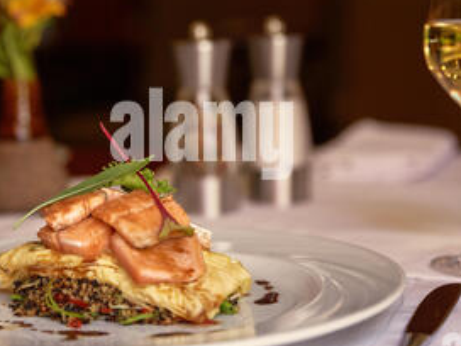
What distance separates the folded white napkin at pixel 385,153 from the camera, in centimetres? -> Its depth is about 139.0 centimetres.
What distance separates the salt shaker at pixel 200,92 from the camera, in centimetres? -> Its depth is about 120.1 centimetres.
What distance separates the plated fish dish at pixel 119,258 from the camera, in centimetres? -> Its depth is about 83.7 centimetres.
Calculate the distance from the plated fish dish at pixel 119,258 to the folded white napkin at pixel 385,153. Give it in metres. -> Around 0.592 metres, point to point.
